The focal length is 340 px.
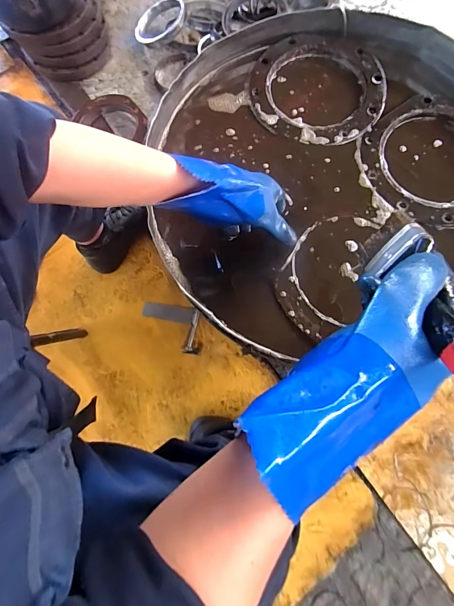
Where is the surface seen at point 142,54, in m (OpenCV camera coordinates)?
(-0.265, -0.778, 0.928)

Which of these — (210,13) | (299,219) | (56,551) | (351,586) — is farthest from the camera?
(210,13)

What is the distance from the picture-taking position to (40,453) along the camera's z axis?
0.807 feet

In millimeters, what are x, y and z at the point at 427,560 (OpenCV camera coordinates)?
(383, 471, 790)

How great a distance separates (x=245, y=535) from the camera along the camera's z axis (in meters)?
0.26

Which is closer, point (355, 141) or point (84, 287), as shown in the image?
point (355, 141)

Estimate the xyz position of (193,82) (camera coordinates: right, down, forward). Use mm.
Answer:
(-59, -387, 532)

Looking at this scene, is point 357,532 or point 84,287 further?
point 84,287

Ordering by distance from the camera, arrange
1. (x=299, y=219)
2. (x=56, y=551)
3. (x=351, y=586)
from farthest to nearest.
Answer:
(x=351, y=586)
(x=299, y=219)
(x=56, y=551)

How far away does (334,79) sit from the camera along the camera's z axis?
53.7 cm

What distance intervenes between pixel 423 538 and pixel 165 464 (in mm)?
670

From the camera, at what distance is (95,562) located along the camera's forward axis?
278 millimetres

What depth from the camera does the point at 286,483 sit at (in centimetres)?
25.0

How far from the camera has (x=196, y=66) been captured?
0.50 meters

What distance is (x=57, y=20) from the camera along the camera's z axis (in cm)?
73.5

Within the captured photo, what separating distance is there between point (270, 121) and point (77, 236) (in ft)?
1.43

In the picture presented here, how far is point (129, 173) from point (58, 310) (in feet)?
2.05

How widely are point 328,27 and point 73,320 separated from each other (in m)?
0.81

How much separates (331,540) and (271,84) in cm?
85.7

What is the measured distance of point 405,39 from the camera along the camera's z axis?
50.3 cm

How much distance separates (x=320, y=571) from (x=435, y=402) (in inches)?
15.67

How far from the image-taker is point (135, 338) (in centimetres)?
83.5
